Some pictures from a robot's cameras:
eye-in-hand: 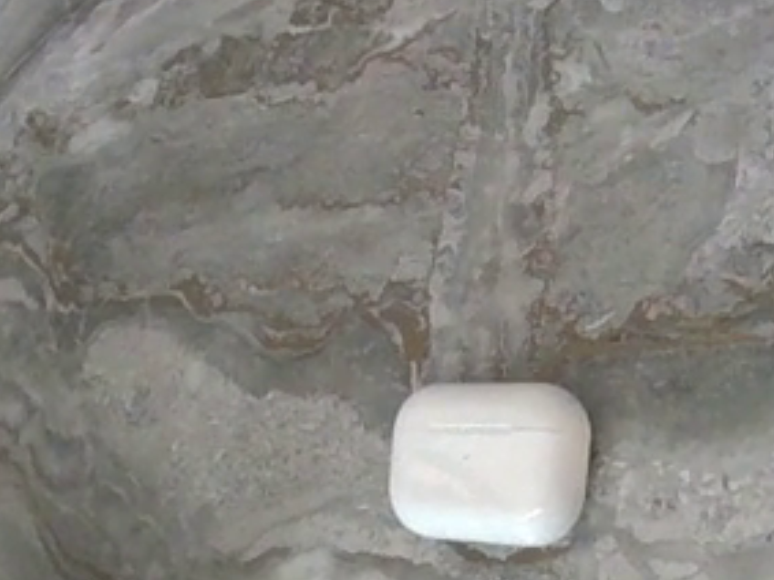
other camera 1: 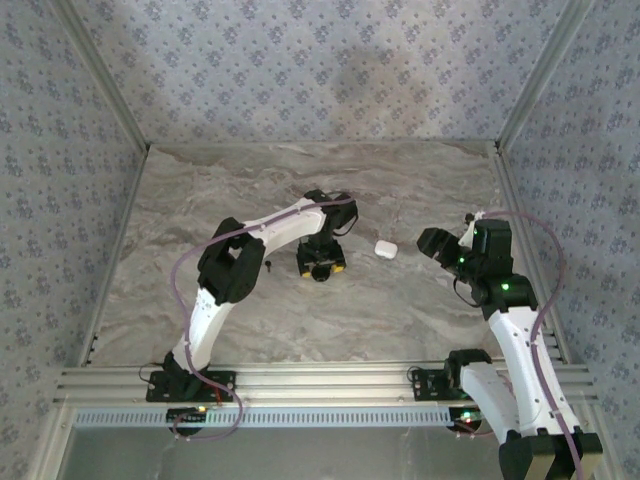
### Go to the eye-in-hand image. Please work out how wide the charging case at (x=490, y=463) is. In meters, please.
roughly 0.058 meters

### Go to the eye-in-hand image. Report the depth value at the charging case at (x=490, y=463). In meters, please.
roughly 0.291 meters

